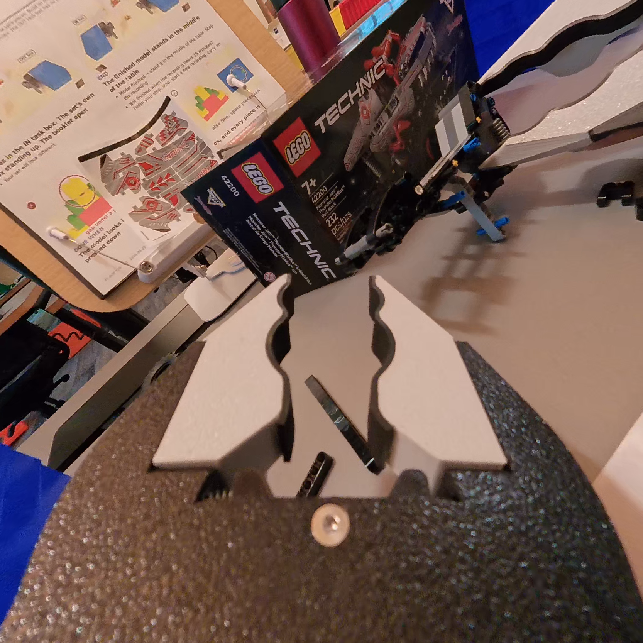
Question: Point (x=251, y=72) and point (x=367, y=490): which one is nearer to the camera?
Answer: Point (x=367, y=490).

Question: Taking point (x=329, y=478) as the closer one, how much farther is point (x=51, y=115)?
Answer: ~10.8 cm.

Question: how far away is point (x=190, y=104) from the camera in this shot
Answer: ~31.7 cm.

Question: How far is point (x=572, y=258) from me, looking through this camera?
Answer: ~18.4 cm.

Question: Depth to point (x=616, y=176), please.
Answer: ~20.0 cm.

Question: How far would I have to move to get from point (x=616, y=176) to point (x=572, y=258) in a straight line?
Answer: ~7.7 cm.

